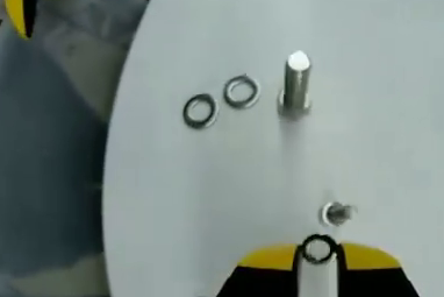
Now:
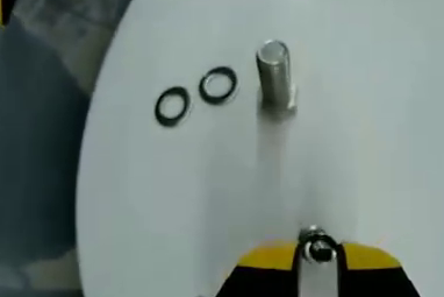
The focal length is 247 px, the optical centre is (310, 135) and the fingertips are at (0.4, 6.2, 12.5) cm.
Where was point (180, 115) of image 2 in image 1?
[207, 119]
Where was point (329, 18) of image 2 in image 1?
[328, 31]
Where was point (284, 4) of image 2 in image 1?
[288, 18]
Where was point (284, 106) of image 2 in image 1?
[301, 111]
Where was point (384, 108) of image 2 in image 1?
[380, 109]
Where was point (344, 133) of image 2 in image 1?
[349, 132]
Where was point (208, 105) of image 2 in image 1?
[232, 110]
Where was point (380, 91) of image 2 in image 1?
[376, 95]
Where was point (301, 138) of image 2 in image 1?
[314, 141]
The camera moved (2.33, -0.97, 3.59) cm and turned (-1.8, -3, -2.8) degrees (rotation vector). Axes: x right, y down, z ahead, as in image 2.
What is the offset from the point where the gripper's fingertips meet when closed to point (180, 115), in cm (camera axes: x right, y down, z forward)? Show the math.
In image 1: (207, 119)
Lens distortion: too large to triangulate
Depth by eye ≈ 17.9 cm
Right of the camera ≈ -10.6 cm
Down from the camera ≈ -1.6 cm
From the fingertips = (right, down, depth) − fingertips = (-10.6, -1.6, 17.9) − (0.4, 6.2, 12.5) = (-11.0, -7.8, 5.4) cm
Would the fingertips close on that exact spot? no
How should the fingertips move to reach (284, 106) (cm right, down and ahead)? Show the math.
In image 1: (301, 111)
Lens distortion: small
Corrected for the turn = (301, 111) rotated by (1.8, 3, 2.8) degrees = (315, 103)
Disparity in x = 315 − 284 = 31 px
Pixels from centre = 315 − 310 = 5 px
Depth = (focal length × move right − pixels from centre × move ahead) / disparity = (247 × 2.33 − 5 × 3.59) / 31 = (575.51 − 17.95) / 31 = 557.56 / 31 = 18.0 cm
Right of the camera = (x − centre x) × depth / focal length = (284 − 310) × 18.0 / 247 = -1.9 cm
Down from the camera = (y − centre y) × depth / focal length = (106 − 135) × 18.0 / 247 = -2.1 cm
From the fingertips = (right, down, depth) − fingertips = (-1.9, -2.1, 18.0) − (0.4, 6.2, 12.5) = (-2.3, -8.3, 5.5) cm
Would the fingertips close on that exact spot? no
